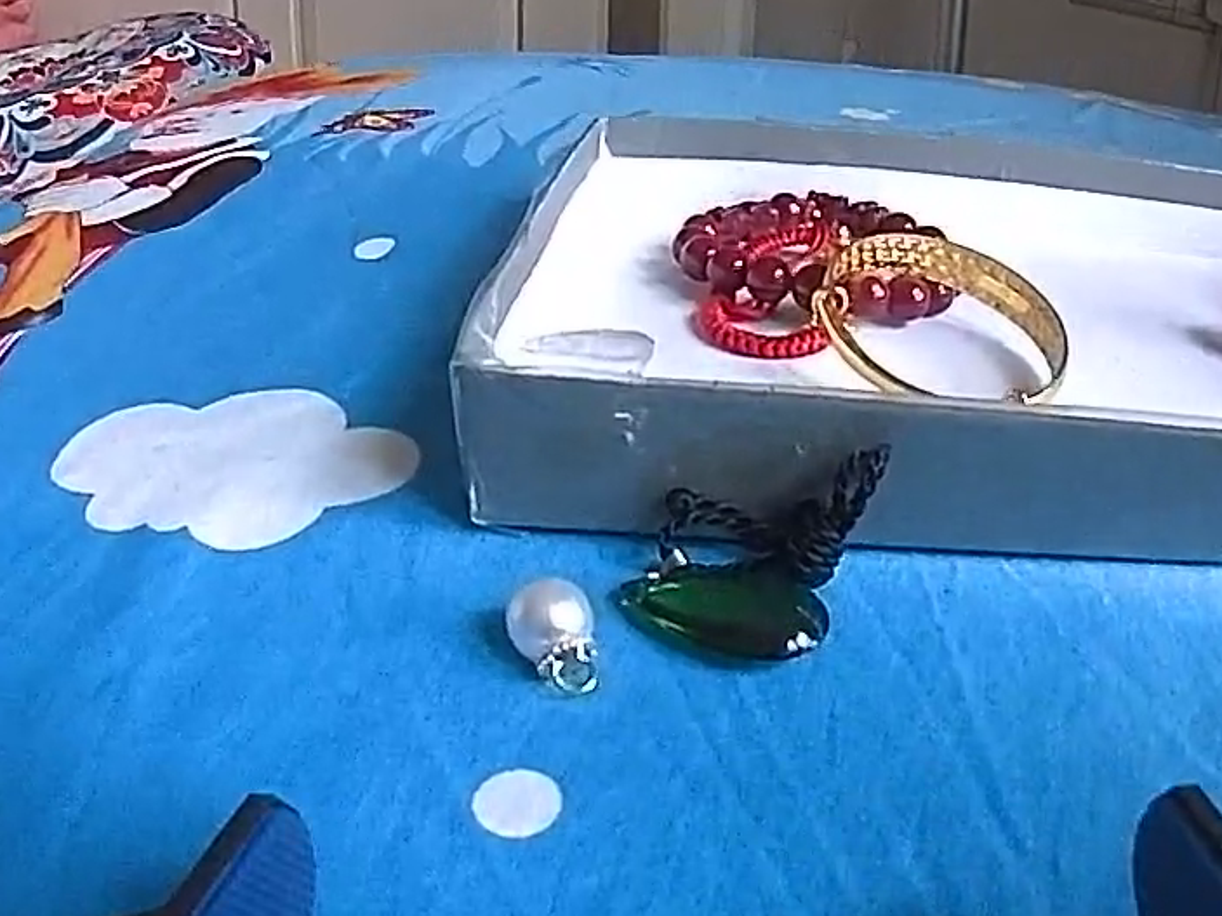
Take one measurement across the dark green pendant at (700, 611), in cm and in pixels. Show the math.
Actual span ≈ 3.3 cm
Opposite edges: (626, 611), (826, 611)
Span in the image = 826 - 626 = 200 px
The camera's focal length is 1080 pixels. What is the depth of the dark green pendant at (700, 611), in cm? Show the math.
Distance from the camera = focal length · actual span / span in the image = 1080 · 3.3 / 200 = 17.8 cm
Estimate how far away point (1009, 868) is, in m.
0.140
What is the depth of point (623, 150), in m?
0.320
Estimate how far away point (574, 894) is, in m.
0.135
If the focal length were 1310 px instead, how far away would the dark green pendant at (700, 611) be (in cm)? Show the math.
Distance from the camera = focal length · actual span / span in the image = 1310 · 3.3 / 200 = 21.6 cm
